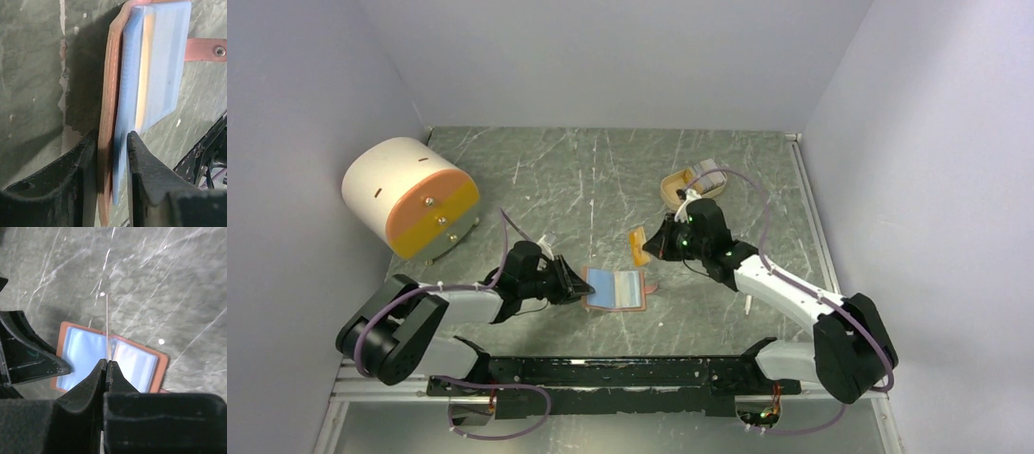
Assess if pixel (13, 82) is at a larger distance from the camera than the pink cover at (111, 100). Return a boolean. False
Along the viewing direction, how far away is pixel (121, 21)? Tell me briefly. The depth is 0.142 m.
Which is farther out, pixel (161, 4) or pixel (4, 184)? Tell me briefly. Farther: pixel (161, 4)
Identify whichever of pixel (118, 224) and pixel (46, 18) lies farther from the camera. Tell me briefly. It would be pixel (118, 224).
